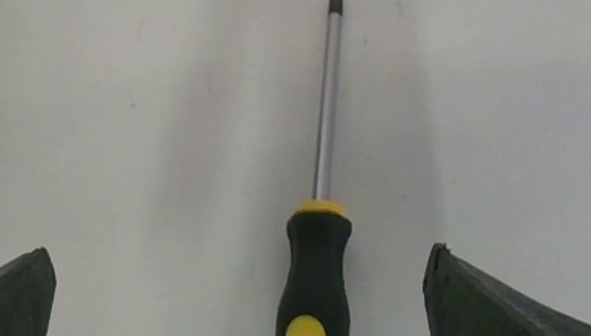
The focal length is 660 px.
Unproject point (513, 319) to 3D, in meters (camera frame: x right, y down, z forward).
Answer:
(0.033, 0.024, 0.104)

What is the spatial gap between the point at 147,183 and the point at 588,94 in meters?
0.164

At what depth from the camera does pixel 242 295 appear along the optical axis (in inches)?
8.72

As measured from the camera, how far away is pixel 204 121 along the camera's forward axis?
0.824ft

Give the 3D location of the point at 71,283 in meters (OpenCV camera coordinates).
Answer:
(-0.079, 0.040, 0.226)

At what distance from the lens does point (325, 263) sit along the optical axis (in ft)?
0.681

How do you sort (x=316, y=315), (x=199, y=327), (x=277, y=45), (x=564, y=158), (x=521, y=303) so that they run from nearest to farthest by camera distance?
(x=521, y=303), (x=316, y=315), (x=199, y=327), (x=564, y=158), (x=277, y=45)

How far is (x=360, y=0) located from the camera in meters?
0.272

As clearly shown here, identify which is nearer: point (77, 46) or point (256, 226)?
point (256, 226)

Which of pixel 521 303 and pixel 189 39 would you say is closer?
pixel 521 303

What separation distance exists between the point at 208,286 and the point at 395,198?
7.2 cm

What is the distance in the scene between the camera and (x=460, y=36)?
26.2 cm

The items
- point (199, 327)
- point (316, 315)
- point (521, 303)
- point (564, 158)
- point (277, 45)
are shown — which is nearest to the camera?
point (521, 303)

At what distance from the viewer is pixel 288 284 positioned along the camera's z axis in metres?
0.207

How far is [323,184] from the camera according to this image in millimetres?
235

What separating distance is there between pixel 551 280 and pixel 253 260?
0.098 metres

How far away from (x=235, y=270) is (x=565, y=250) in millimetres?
110

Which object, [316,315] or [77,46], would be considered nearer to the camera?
[316,315]

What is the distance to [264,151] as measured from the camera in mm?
244

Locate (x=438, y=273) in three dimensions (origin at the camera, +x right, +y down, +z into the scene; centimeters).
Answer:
(3.0, 2.3, 14.2)

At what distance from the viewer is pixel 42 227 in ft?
0.772

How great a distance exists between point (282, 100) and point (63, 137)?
0.086 m

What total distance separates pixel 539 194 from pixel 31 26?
0.212 metres
